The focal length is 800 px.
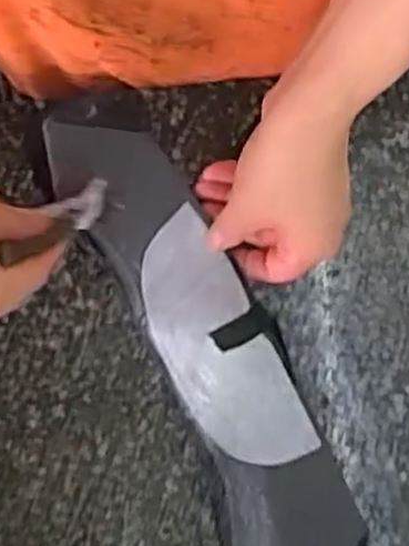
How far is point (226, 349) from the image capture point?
1.467 feet

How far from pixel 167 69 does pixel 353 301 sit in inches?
6.98

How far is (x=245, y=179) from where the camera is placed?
1.338ft

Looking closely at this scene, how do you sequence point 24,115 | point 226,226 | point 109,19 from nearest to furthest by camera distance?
point 109,19 < point 226,226 < point 24,115

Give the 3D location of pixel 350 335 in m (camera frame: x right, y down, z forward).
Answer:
(0.087, 0.036, 0.482)

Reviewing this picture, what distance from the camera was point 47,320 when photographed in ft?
1.59

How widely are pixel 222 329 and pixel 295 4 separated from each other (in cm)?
17.9

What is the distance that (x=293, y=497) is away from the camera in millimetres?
463

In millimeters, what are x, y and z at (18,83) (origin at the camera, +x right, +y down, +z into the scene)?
(-131, -133, 550)

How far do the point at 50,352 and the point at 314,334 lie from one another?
15.6cm

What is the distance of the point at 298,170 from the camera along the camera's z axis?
387mm

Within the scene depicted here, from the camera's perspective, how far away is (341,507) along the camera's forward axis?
466mm

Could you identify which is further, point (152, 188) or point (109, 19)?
point (152, 188)

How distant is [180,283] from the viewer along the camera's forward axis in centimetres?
46.9

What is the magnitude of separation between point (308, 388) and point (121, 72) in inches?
8.53

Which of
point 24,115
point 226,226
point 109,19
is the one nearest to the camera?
point 109,19

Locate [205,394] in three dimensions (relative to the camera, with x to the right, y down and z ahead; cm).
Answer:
(0.1, 6.6, 46.0)

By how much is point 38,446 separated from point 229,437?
4.33 inches

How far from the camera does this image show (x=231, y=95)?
0.49m

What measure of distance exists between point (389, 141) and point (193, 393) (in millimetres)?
194

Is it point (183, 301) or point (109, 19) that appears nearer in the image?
point (109, 19)

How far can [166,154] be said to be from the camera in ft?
1.61
